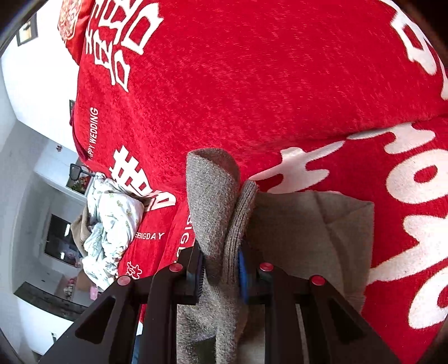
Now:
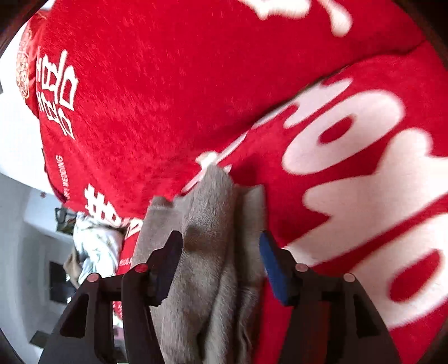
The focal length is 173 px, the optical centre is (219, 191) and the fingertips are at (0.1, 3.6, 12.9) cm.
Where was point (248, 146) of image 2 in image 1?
[347, 157]
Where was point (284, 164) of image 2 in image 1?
[387, 187]
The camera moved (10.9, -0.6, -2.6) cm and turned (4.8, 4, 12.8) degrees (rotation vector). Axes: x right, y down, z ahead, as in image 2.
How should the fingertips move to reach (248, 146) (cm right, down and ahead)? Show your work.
In image 1: (347, 157)
Lens distortion: too large to triangulate
Depth by eye ≈ 22.7 cm
Right of the camera ≈ 3.9 cm
Down from the camera ≈ -6.1 cm
From the fingertips = (right, down, depth) - fingertips = (3.9, -6.1, 22.7) - (0.1, 3.6, 12.9) = (3.8, -9.7, 9.8) cm
Between the fingers? no
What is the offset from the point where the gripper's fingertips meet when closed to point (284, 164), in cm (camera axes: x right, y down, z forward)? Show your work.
In image 1: (387, 187)
Lens distortion: too large to triangulate
Depth by eye ≈ 16.4 cm
Right of the camera ≈ 6.5 cm
Down from the camera ≈ -2.7 cm
From the fingertips = (right, down, depth) - fingertips = (6.5, -2.7, 16.4) - (0.1, 3.6, 12.9) = (6.4, -6.3, 3.5) cm
Between the fingers? no
